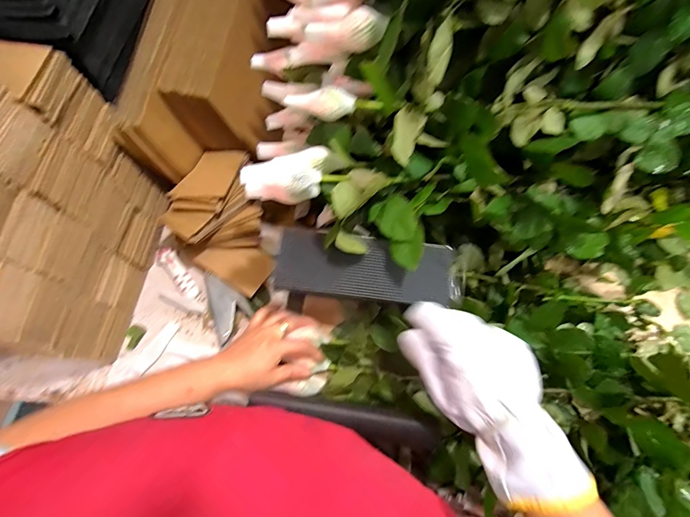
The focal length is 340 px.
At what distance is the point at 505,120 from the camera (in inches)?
15.35

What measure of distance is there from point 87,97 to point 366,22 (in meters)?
0.390

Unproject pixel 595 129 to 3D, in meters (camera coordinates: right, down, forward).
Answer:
(0.290, -0.149, 0.400)

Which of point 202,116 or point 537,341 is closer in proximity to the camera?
point 537,341

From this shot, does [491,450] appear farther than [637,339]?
No

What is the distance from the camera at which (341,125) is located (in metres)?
0.410

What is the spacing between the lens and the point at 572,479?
0.290 metres

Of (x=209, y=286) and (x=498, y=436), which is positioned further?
(x=209, y=286)

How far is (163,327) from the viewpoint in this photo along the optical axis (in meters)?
0.590

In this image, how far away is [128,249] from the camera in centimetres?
57.0

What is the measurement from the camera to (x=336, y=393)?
0.422 m

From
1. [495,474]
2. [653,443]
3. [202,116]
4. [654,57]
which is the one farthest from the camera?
[202,116]

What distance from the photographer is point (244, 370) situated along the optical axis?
1.341 ft

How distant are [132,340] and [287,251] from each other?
1.202 feet

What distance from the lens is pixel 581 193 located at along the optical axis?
1.544 feet

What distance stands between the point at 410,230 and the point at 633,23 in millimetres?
307

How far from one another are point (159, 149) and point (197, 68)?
0.459 feet

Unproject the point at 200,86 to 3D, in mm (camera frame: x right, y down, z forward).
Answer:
(-222, -265, 529)

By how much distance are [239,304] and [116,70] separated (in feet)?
1.329

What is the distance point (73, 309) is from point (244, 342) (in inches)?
9.78

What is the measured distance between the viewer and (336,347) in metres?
0.483

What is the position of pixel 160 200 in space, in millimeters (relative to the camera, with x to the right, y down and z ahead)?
(-337, -106, 632)

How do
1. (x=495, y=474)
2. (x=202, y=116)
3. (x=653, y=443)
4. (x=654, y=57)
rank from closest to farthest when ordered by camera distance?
1. (x=495, y=474)
2. (x=654, y=57)
3. (x=653, y=443)
4. (x=202, y=116)
